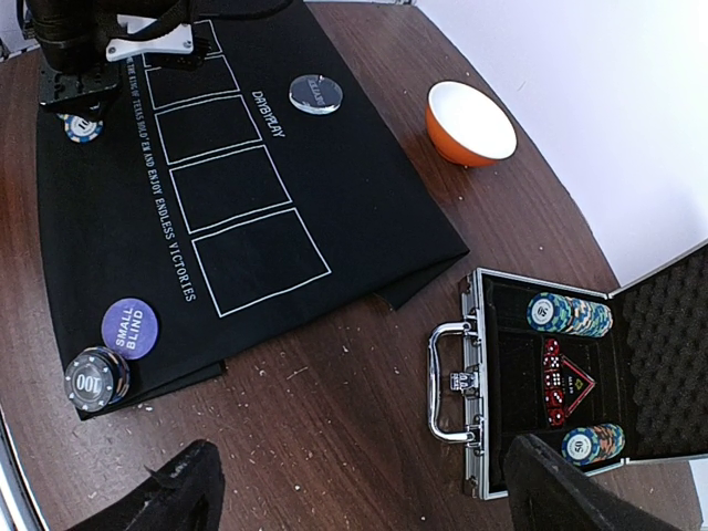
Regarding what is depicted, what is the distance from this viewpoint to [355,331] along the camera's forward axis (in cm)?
30.5

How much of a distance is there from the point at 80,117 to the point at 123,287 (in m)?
0.165

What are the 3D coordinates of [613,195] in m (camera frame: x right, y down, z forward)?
(0.359, -0.096, 0.438)

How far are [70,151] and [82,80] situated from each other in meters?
0.104

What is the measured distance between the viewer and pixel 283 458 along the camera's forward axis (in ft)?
0.809

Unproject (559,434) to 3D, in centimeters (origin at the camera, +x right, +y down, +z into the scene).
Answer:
(20.0, 17.0, 31.0)

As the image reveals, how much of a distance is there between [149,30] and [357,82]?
0.267 metres

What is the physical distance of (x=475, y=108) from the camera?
42.2 centimetres

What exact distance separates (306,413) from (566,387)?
0.883 ft

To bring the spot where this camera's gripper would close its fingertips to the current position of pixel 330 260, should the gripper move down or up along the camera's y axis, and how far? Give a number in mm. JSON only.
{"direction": "up", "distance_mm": 57}

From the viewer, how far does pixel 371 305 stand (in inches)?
12.56

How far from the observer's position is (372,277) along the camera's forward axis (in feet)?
1.022

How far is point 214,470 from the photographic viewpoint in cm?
9.1

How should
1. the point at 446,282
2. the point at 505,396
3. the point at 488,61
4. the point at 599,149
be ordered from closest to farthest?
the point at 505,396 < the point at 446,282 < the point at 599,149 < the point at 488,61

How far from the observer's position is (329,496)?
24.4 cm

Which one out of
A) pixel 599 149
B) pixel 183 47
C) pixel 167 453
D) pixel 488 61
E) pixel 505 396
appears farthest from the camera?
pixel 488 61

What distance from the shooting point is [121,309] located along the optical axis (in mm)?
242

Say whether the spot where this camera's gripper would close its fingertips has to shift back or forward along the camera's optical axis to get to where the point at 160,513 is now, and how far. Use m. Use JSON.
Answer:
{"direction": "back", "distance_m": 0.032}

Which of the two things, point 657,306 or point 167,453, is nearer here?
point 167,453

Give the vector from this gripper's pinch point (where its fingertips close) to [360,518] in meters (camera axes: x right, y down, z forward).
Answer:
(0.000, 0.141, 0.151)

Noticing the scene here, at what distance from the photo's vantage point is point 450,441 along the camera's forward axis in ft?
0.904

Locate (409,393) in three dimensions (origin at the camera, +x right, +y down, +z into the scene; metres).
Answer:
(0.043, 0.108, 0.298)

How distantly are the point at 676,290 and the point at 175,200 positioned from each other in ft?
1.633

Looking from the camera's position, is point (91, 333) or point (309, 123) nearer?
point (91, 333)

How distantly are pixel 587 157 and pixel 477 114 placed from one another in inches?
7.34

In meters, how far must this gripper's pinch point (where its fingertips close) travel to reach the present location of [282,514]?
0.196

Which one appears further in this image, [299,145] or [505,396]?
[299,145]
